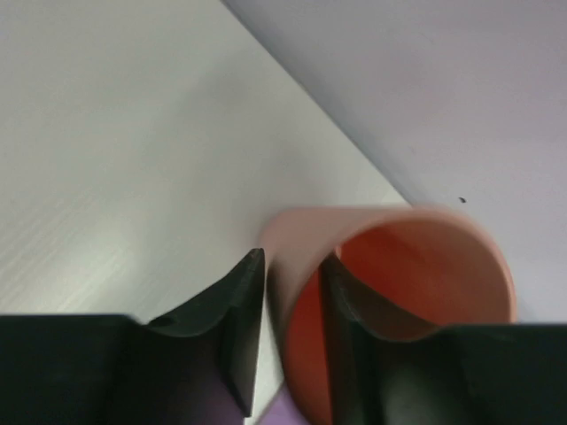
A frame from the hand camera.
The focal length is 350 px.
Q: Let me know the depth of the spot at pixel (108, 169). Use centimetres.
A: 19.3 cm
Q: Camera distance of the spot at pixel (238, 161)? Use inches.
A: 8.6 in
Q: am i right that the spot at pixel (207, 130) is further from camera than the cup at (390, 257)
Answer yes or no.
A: yes
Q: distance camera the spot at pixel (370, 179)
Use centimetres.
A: 25.4 cm
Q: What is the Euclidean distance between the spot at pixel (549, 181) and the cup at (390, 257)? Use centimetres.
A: 9.6 cm
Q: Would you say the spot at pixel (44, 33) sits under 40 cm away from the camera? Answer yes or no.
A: yes
